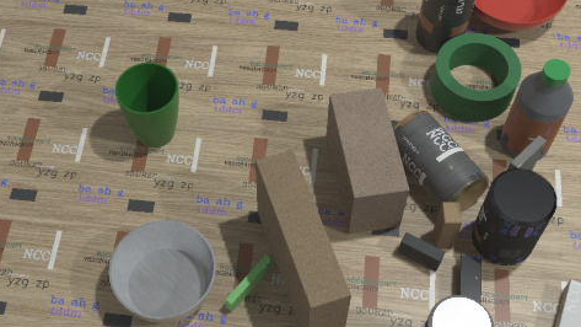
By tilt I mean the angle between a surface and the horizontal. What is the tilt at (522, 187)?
roughly 0 deg
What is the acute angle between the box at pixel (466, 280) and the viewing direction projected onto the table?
roughly 5 deg
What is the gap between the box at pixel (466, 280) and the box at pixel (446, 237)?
roughly 19mm
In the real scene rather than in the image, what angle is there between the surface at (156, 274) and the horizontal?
roughly 0 deg
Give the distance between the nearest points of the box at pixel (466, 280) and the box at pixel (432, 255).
roughly 18mm
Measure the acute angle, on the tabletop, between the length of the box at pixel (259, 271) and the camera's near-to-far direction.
roughly 37 deg
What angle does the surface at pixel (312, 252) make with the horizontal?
roughly 0 deg
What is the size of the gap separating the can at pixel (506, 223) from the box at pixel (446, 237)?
roughly 24mm
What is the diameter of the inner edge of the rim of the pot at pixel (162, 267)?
roughly 118mm
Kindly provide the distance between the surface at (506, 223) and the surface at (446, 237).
roughly 90mm
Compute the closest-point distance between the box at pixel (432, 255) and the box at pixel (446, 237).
roughly 12mm
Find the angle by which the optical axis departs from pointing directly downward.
roughly 31 deg
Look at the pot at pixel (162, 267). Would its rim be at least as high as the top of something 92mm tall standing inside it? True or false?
false
